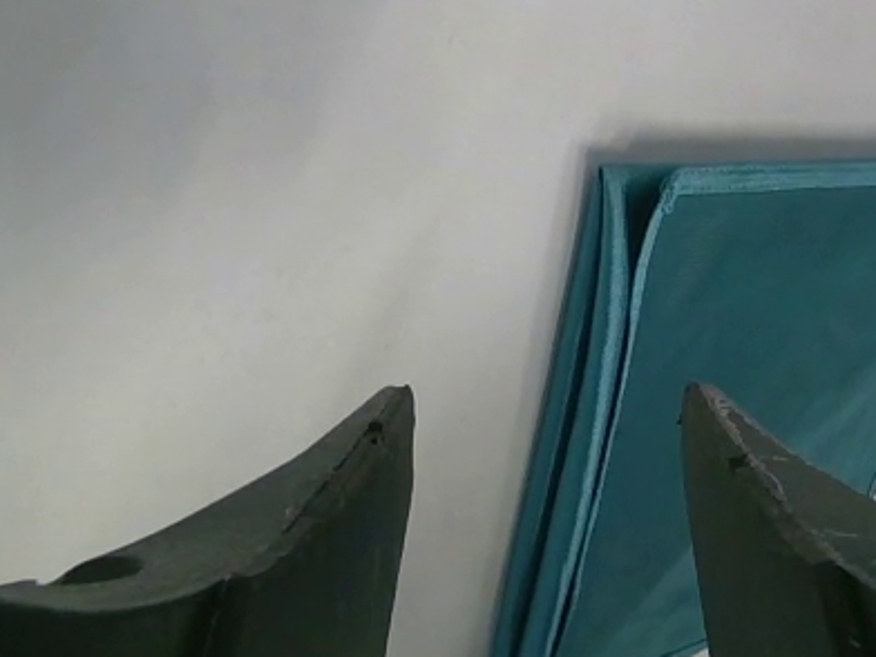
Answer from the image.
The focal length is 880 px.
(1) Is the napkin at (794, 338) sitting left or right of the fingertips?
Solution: right
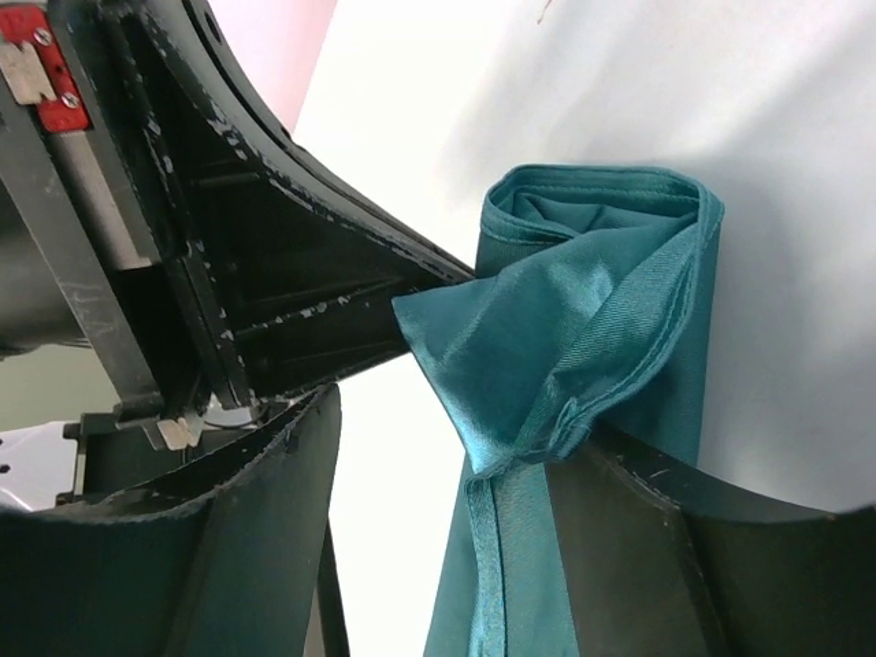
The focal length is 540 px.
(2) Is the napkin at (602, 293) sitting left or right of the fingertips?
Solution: right
